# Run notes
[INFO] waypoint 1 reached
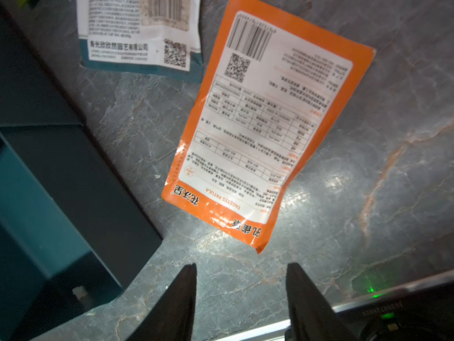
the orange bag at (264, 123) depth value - 6.2 inches
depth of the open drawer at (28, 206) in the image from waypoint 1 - 9.7 inches
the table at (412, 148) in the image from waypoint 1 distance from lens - 5.3 inches
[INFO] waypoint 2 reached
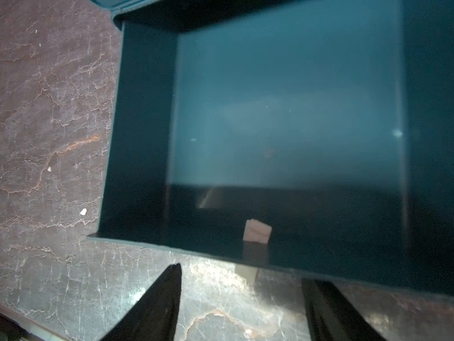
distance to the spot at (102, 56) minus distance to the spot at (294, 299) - 4.2 inches
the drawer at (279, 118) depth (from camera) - 5.8 inches
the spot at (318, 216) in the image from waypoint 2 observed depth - 5.1 inches
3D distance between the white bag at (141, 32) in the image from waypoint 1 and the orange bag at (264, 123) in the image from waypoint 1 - 4.6 inches
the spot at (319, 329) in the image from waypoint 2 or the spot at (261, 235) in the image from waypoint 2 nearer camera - the spot at (319, 329) in the image from waypoint 2
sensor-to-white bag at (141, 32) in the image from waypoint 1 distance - 5.9 inches
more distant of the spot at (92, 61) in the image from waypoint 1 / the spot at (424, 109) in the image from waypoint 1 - the spot at (92, 61) in the image from waypoint 1
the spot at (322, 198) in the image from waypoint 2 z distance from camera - 5.2 inches
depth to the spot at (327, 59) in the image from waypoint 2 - 5.5 inches
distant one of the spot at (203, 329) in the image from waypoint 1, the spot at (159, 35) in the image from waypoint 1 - the spot at (203, 329) in the image from waypoint 1
